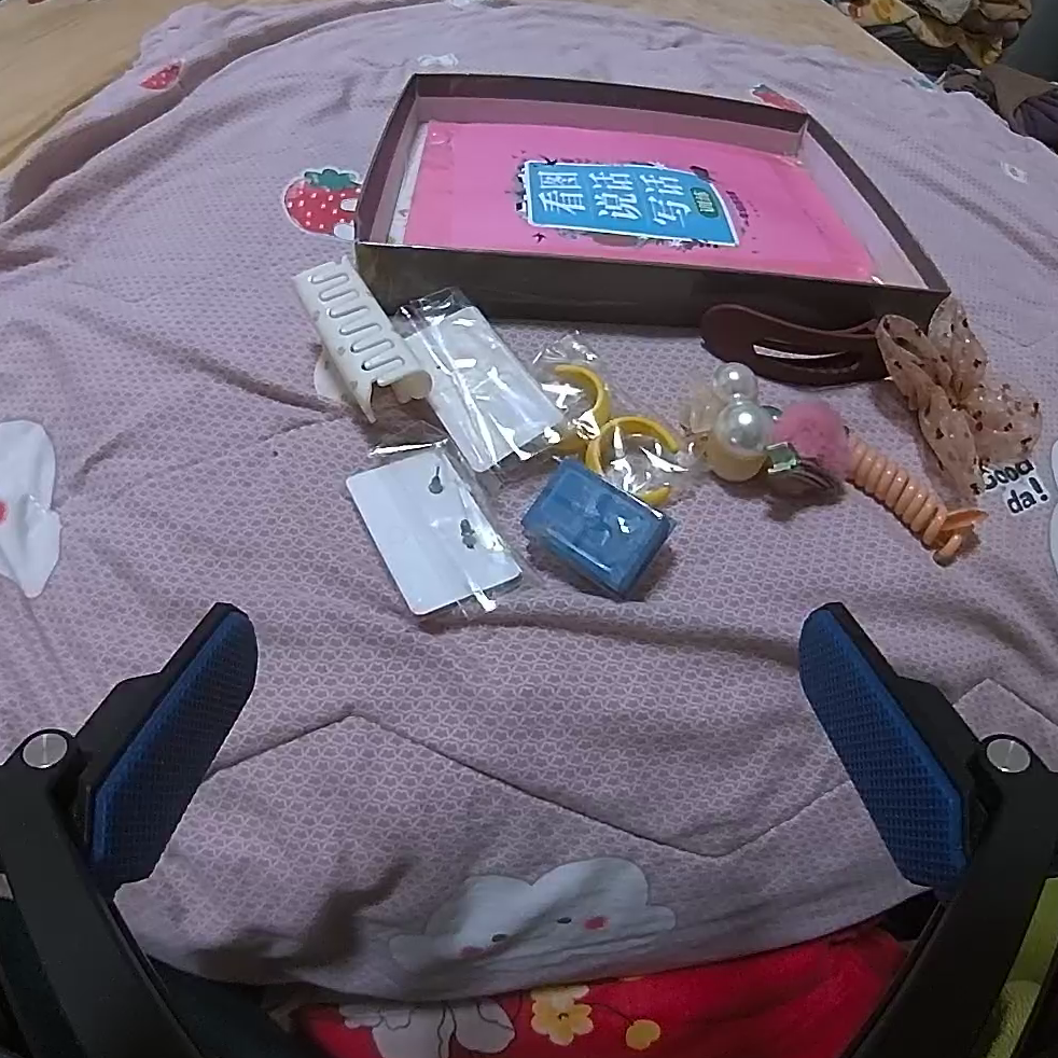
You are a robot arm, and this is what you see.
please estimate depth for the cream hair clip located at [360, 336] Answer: The cream hair clip located at [360, 336] sits about 24.6cm away.
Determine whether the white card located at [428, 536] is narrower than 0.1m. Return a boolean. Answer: true
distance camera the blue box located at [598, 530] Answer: The blue box located at [598, 530] sits about 21.3cm away.
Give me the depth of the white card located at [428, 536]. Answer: Roughly 22.4cm.
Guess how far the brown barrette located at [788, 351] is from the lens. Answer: 28.8cm.
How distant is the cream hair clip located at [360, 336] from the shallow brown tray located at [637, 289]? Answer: Around 12.4cm, point to point.
